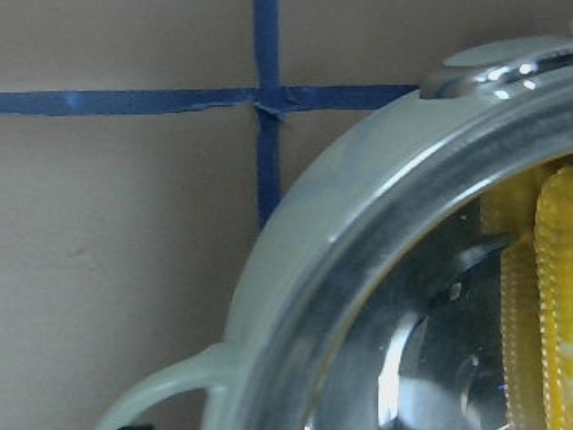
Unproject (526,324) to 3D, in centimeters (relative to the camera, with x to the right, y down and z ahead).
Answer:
(8.7, 3.9, 26.2)

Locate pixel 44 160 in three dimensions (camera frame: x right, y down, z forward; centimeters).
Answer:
(-10.4, -2.4, 31.7)

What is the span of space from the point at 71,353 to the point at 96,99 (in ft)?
0.367

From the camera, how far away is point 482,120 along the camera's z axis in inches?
7.48

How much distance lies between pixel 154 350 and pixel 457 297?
137mm

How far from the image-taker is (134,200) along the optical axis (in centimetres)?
31.8

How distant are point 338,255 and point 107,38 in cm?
17.2

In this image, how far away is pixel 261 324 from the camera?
0.201 metres

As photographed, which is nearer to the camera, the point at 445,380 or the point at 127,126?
the point at 445,380

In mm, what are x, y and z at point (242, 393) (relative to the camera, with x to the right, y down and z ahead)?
(-12, 48, 198)

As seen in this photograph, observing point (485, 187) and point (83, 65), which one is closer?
point (485, 187)

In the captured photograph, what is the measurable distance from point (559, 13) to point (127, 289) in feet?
0.738

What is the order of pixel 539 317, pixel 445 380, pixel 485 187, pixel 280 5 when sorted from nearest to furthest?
pixel 485 187, pixel 539 317, pixel 445 380, pixel 280 5

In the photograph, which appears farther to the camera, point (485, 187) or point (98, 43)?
point (98, 43)

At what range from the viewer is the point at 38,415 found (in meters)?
0.332

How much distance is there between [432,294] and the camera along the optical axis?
273 millimetres

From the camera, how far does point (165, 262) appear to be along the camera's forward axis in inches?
12.70

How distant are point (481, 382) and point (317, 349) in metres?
0.109

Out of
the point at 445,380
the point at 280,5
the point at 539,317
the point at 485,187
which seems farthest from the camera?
the point at 280,5

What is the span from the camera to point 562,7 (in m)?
0.310

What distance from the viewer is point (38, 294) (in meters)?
0.324

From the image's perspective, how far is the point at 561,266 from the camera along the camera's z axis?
24.0cm

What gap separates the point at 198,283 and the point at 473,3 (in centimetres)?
17.2
